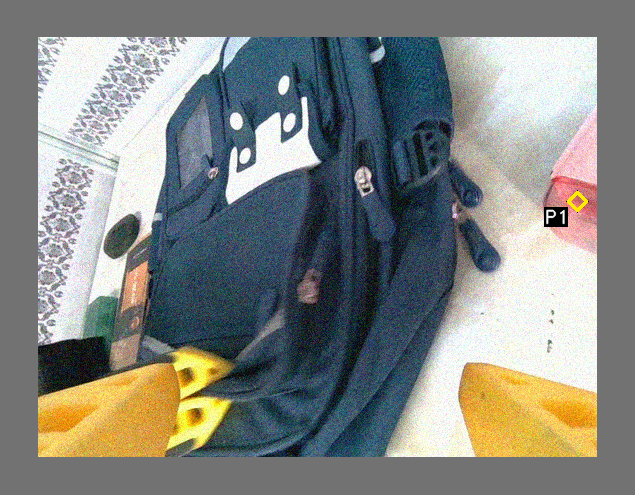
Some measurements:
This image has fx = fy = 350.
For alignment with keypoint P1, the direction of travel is right.
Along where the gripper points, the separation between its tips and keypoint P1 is 2 inches.
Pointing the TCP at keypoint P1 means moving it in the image up.
